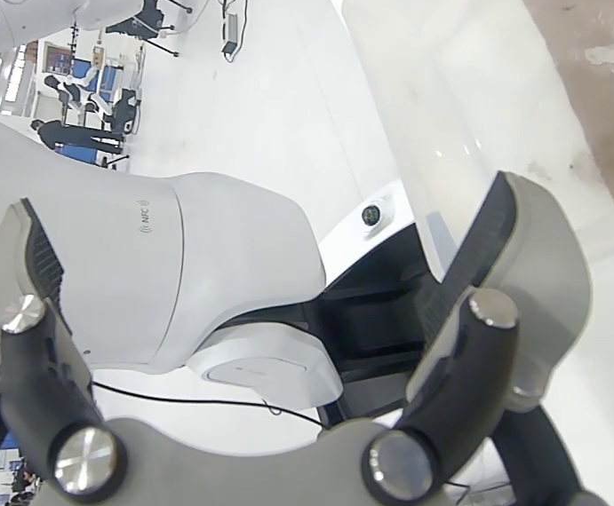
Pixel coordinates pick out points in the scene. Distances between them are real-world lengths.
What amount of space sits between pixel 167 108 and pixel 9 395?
11.724 feet

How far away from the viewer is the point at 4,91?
3.678 m

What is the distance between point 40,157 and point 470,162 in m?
0.401

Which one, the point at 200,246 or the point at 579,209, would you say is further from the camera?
the point at 200,246

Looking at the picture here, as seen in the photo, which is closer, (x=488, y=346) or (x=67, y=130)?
(x=488, y=346)

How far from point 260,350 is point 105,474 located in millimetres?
461

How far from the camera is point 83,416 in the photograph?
0.231 feet

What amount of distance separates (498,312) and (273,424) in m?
1.876

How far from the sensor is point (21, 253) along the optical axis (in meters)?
0.086

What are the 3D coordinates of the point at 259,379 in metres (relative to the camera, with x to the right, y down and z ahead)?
(-0.061, 0.177, 0.637)

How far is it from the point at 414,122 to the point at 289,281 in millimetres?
225

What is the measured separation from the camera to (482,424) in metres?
0.073

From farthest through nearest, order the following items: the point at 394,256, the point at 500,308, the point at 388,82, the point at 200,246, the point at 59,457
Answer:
the point at 394,256 > the point at 200,246 > the point at 388,82 > the point at 500,308 > the point at 59,457

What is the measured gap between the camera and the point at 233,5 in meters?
2.483

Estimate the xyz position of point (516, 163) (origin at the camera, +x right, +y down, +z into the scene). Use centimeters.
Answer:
(17.1, -7.3, 36.2)

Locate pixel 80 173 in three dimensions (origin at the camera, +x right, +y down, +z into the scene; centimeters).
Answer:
(-22.2, -7.7, 39.9)

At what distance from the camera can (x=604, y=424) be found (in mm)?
319

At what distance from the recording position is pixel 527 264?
8.7cm

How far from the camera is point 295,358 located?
599 millimetres

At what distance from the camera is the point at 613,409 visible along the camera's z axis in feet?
1.032

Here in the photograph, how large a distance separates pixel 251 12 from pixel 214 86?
54.6 centimetres

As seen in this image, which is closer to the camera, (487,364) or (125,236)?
(487,364)

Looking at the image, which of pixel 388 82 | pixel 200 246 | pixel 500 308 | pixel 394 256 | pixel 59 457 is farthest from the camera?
pixel 394 256
